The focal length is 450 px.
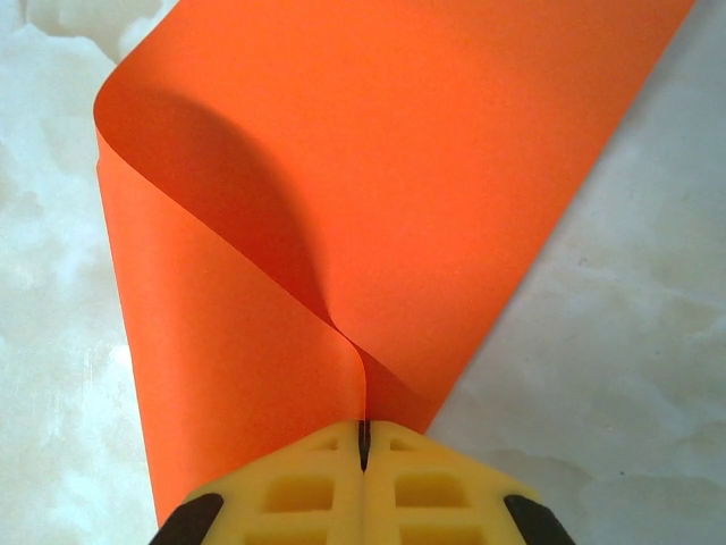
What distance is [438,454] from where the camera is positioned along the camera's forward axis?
2.98 inches

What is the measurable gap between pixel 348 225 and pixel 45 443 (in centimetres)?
9.1

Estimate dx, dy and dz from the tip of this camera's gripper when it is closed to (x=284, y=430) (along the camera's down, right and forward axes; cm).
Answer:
(-0.2, -1.8, 0.4)

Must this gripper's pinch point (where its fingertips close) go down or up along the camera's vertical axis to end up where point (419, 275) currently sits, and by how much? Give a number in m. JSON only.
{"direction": "up", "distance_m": 0.036}

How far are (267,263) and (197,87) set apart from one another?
0.044 metres

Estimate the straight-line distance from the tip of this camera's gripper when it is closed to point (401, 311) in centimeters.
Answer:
2.9

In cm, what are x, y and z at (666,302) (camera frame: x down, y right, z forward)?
(0.5, 6.0, 8.8)

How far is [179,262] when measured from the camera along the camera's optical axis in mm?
101

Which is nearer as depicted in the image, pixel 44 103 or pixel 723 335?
pixel 723 335

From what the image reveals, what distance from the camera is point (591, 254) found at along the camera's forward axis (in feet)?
0.296

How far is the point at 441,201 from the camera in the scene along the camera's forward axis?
93 mm

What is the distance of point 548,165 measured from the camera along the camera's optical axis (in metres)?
0.090

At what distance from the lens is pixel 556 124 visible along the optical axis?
9.0cm

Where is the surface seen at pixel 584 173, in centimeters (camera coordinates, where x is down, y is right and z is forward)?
(-2.1, 4.5, 9.0)

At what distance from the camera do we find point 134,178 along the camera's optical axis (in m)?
0.104

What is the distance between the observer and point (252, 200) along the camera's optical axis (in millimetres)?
100

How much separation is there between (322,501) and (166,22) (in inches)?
4.32

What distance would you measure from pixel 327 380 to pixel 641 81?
3.50 inches

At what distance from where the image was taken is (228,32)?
10.1cm

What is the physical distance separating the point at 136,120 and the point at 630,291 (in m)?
0.115

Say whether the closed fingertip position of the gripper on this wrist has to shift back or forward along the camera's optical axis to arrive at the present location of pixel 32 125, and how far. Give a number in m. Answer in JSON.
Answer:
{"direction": "forward", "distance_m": 0.017}

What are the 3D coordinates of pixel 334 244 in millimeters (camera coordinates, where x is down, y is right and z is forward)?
(-7, -6, 97)

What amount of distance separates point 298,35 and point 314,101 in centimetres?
1.6

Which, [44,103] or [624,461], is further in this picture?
[44,103]
